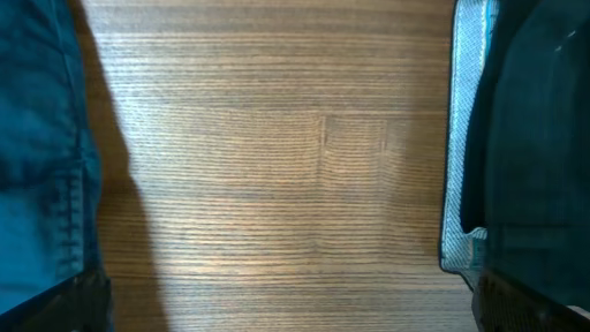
jaws-to-dark blue garment seen at (12, 153) translation: Left 11.7 centimetres / up 0.4 centimetres / forward 6.7 centimetres.
